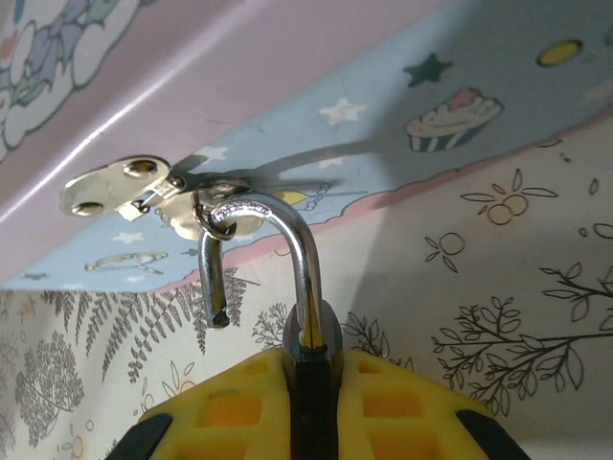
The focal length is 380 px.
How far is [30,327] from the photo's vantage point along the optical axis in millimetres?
215

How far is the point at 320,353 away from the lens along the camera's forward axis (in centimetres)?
8.1

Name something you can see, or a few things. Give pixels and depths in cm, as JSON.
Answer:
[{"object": "small dark padlock", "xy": [307, 334], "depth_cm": 8.1}]

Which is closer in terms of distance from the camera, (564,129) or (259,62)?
(259,62)

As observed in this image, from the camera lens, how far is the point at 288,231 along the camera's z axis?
76 mm

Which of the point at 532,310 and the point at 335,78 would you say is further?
the point at 532,310

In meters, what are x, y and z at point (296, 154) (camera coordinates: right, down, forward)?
(-0.003, -0.015, 0.074)

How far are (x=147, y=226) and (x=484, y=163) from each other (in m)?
0.081

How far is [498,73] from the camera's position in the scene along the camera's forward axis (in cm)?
6.2

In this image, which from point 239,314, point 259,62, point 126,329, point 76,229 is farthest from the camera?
point 126,329

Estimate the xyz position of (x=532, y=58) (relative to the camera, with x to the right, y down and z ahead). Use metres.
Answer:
(0.036, -0.028, 0.060)

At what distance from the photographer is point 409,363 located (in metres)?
0.093

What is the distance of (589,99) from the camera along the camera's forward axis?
0.240 ft

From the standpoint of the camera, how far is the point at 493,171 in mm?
89

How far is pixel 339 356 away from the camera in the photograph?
8.3 cm

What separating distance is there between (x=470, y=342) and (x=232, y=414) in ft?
0.181

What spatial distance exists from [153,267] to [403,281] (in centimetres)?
7.7

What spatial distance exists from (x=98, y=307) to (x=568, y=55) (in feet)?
0.644
